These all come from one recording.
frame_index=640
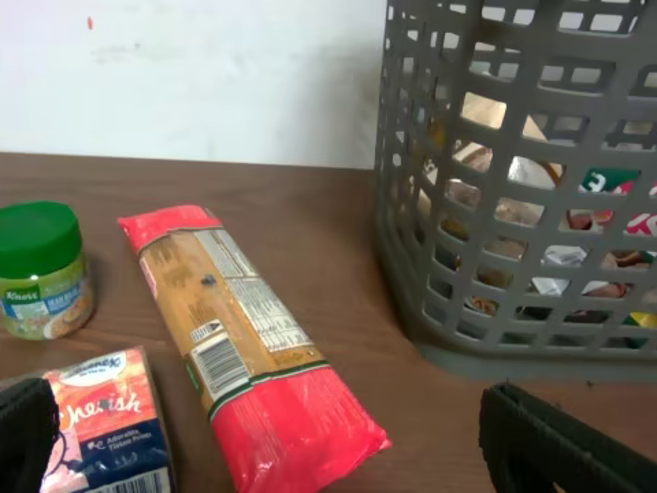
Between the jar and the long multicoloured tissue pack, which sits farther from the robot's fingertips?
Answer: The jar
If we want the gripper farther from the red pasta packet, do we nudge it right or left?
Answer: Left
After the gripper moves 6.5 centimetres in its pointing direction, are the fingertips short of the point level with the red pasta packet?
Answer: Yes
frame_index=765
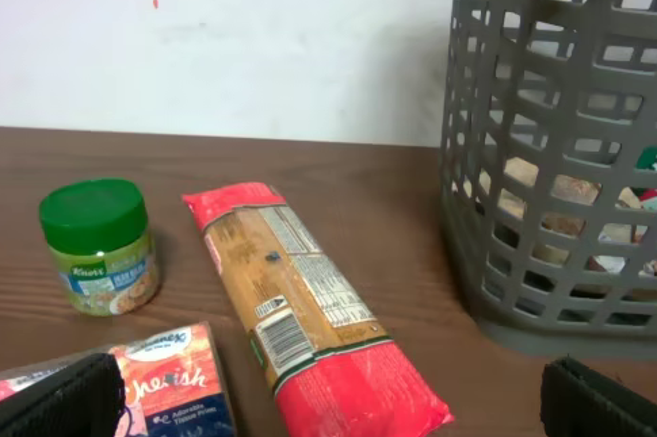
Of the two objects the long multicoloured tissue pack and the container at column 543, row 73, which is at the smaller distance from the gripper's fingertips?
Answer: The long multicoloured tissue pack
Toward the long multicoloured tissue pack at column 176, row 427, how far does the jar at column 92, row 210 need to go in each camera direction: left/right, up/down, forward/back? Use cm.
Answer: Right 8.8 centimetres; down 10.3 centimetres; back 9.0 centimetres
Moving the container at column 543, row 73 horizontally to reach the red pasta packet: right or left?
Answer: Left
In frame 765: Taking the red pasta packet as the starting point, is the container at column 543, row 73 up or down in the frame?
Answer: Up
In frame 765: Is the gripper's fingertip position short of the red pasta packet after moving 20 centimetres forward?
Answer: No
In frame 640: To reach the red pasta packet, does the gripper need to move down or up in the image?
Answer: Down
